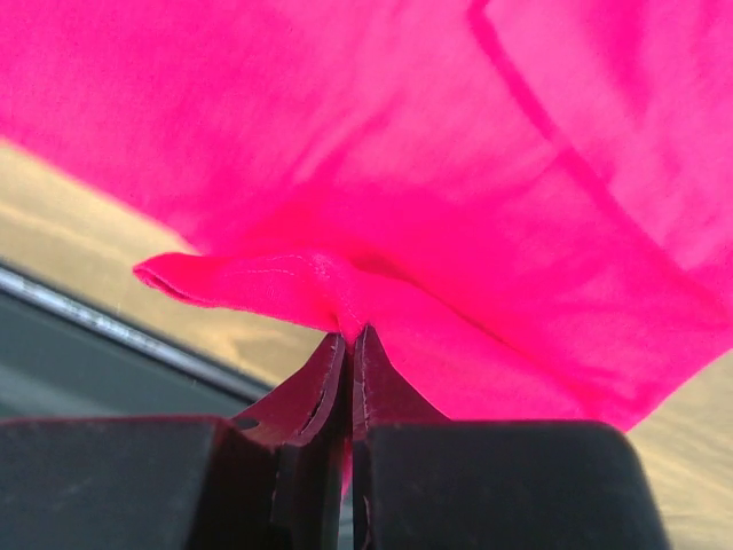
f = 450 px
Operator: So how far away from us is point (x=21, y=363) in this picture (mm)? Reply in plain English.
Robot: From the viewpoint of this photo, point (x=21, y=363) is 243mm away.
Operator: Camera distance of point (x=359, y=92) (mm)? Reply in plain English.
Robot: Point (x=359, y=92) has a depth from the camera of 193mm.
Operator: Which of point (x=313, y=84) and point (x=158, y=469) is the camera farther from? Reply in plain English.
Robot: Of the pair point (x=313, y=84) and point (x=158, y=469), the one farther out is point (x=313, y=84).
Operator: Checking: how far is point (x=561, y=224) from my camera right now (mm)? Reply in plain English.
Robot: Relative to the camera, point (x=561, y=224) sits at a depth of 213mm.
Operator: What is the depth value of point (x=583, y=343) (mm)? Reply in plain English.
Robot: Point (x=583, y=343) sits 233mm from the camera.
Operator: Kindly provide the distance between point (x=561, y=224) and point (x=359, y=92). Measure in mm. Reply in plain English.
Robot: The distance separating point (x=561, y=224) and point (x=359, y=92) is roughly 111mm.
Operator: Say whether point (x=475, y=499) is located less than 13mm from the camera that shot this. Write 1 for yes and 0 for no.
Robot: 0
